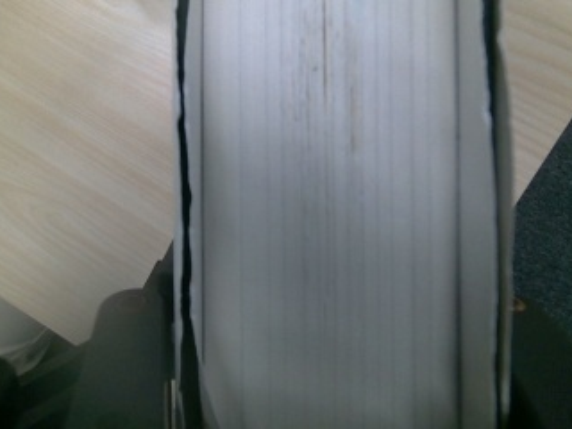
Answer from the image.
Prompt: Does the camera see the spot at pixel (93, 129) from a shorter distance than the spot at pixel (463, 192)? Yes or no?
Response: No.

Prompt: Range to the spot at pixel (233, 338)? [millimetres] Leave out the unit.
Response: 64

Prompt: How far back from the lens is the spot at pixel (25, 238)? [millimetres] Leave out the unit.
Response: 278

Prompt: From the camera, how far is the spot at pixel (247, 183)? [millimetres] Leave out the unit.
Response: 63

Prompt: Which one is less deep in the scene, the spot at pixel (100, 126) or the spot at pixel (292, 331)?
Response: spot at pixel (292, 331)

